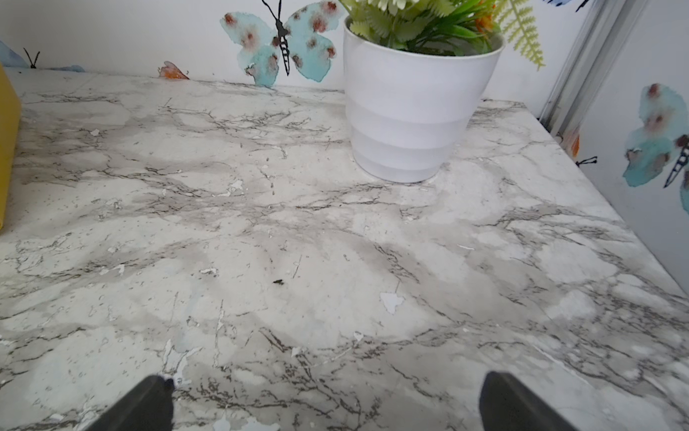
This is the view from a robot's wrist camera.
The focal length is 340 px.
1. Guess how far the surface at 155,216 is from the lens. (in cm)
26.2 cm
2. For this image, determine the depth of the surface at 2,91. (in cm)
29.2 cm
3. What's the camera depth reading for the surface at 609,384? (in cm)
21.0 cm
4. Estimate depth: the surface at 10,378. (in cm)
16.9 cm
5. Who is nearer to the camera, the surface at 381,145 or the surface at 208,145?
The surface at 381,145
6. The surface at 378,184 is how far from the camera? (in cm)
32.1 cm
